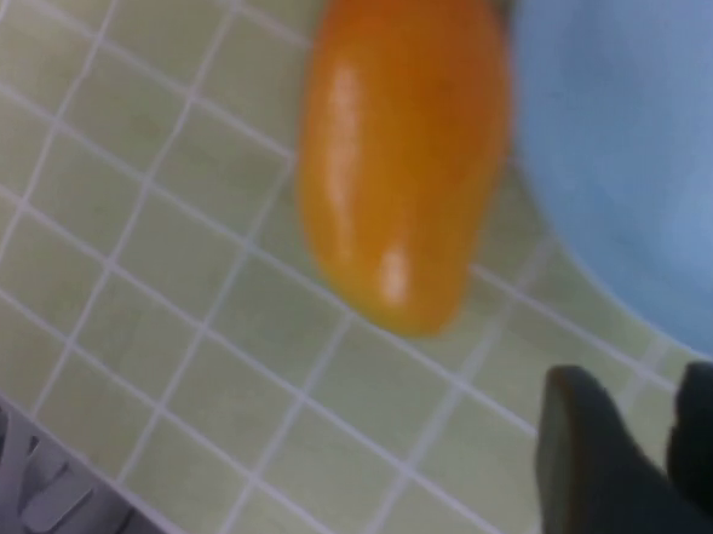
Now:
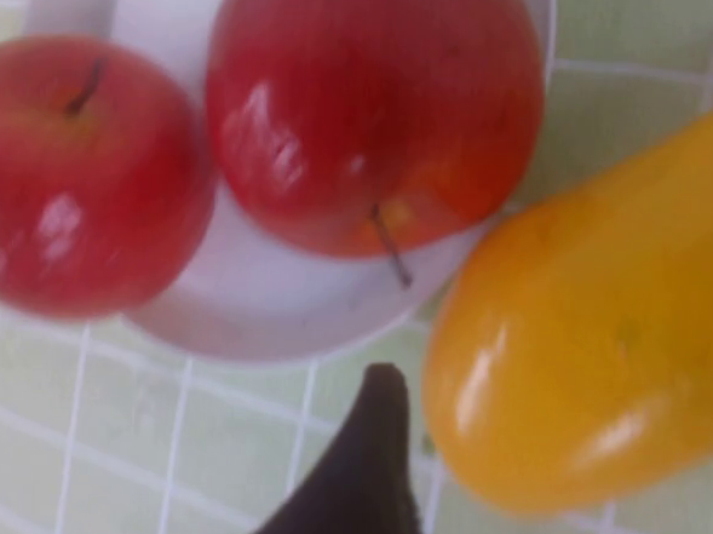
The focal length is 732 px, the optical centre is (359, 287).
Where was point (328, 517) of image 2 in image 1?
on the gripper
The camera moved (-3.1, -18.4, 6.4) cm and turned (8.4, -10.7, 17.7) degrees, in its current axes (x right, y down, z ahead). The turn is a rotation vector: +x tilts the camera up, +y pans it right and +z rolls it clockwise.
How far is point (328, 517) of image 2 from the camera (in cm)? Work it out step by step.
Same point in image 1: it moves with the camera, so can't triangulate
Estimated depth ~ 7.3 cm
